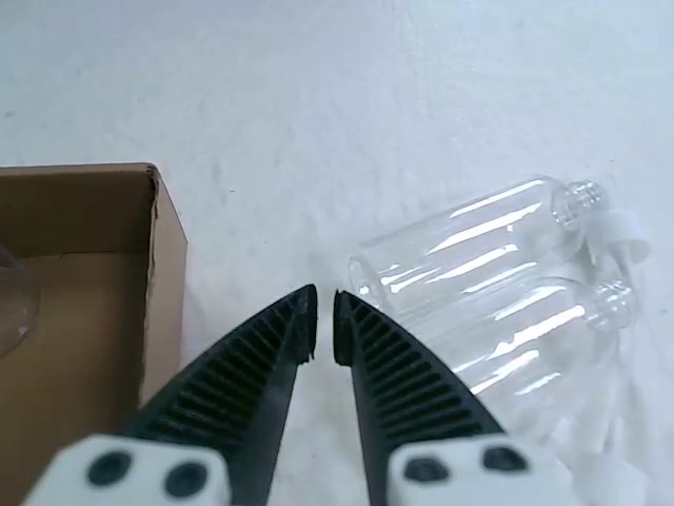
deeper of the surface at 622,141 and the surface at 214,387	The surface at 622,141.
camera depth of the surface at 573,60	29.9 cm.
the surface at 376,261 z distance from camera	21.8 cm.
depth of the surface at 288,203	23.3 cm.
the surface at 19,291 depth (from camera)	19.3 cm.
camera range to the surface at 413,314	20.5 cm.
